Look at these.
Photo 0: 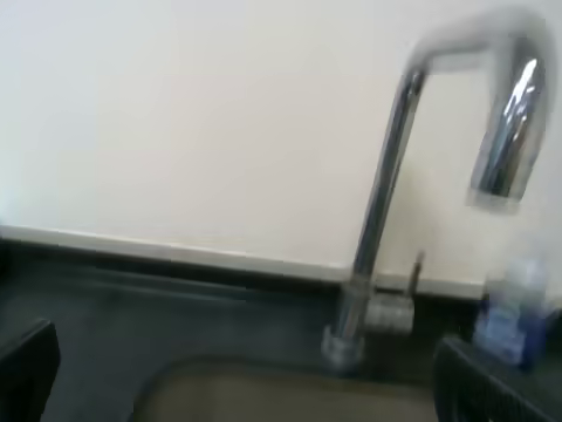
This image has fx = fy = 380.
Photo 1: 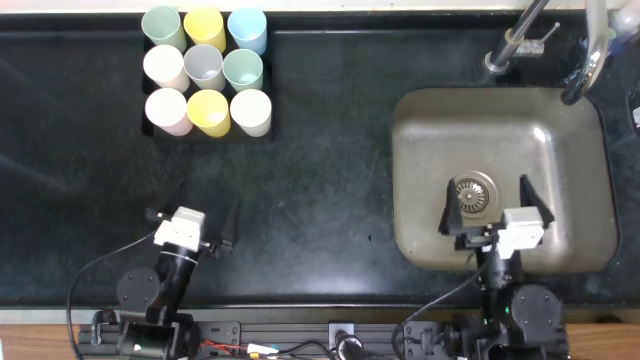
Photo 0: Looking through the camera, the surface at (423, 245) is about twenty-one inches away.
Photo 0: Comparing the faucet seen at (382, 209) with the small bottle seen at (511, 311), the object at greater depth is the small bottle.
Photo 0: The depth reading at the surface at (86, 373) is fourteen inches.
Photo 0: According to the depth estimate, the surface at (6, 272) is nineteen inches from the camera.
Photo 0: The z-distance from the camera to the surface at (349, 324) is eighteen inches.
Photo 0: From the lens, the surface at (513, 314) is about nineteen inches away.
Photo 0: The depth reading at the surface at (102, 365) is fifteen inches.
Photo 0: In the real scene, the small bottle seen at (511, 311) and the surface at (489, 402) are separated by nineteen inches, point to point.
